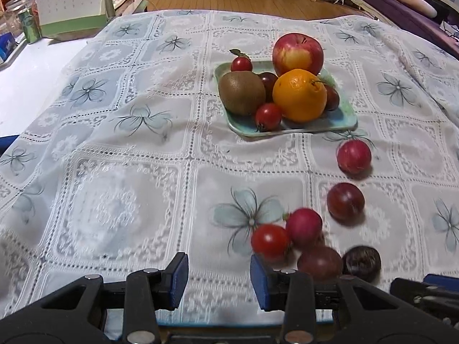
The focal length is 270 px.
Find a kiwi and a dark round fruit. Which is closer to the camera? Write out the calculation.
Kiwi: at (241, 89), depth ≈ 30.7 cm
Dark round fruit: at (361, 261), depth ≈ 21.7 cm
Comparison: 21.7 < 30.7
Closer to the camera: dark round fruit
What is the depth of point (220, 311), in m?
0.207
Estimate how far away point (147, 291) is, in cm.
8.6
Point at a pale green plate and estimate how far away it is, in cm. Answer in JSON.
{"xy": [343, 118], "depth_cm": 34.5}
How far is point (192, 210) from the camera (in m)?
0.254
